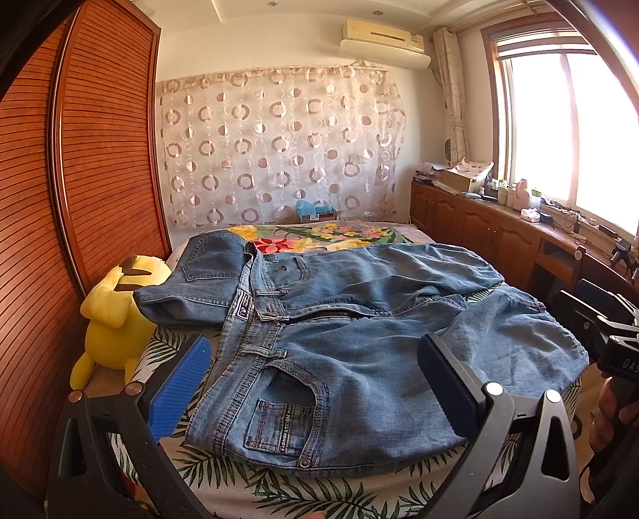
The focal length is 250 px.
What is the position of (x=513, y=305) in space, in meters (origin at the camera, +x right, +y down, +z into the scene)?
(0.341, 0.064, 0.316)

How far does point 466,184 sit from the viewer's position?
4.830 feet

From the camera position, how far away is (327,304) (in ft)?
1.110

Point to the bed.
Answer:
(327,487)

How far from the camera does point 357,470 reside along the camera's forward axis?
14.6cm

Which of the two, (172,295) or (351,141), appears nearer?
(172,295)

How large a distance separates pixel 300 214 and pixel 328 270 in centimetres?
166.6

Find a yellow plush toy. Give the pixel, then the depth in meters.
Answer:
[115,315], 0.400 meters

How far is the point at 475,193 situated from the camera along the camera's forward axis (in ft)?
4.853

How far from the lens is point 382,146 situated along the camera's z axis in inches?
74.87

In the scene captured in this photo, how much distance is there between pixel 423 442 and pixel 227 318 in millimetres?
263

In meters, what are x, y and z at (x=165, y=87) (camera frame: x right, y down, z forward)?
(-1.258, -1.541, 1.386)

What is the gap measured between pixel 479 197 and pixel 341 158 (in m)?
1.167

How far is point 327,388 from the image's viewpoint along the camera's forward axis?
211mm

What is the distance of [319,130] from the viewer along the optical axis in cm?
181.4

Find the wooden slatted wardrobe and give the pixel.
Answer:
[99,160]

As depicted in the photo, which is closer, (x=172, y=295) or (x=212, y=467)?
(x=212, y=467)

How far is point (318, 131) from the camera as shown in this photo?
1819 mm

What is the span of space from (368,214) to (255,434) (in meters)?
2.123

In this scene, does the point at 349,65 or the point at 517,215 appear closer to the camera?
the point at 517,215
